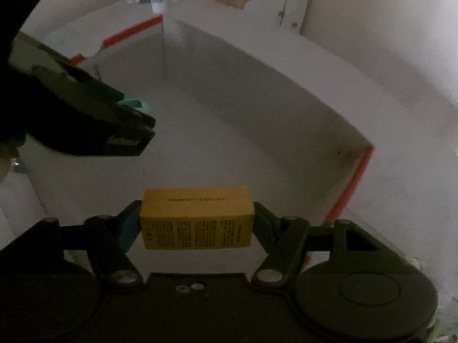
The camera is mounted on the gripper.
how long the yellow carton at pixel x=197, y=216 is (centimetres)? 5.8 cm
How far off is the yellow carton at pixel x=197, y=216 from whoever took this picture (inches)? 4.7 in
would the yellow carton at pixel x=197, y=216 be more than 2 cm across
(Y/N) Y
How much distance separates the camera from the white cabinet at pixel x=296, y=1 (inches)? 29.5 in
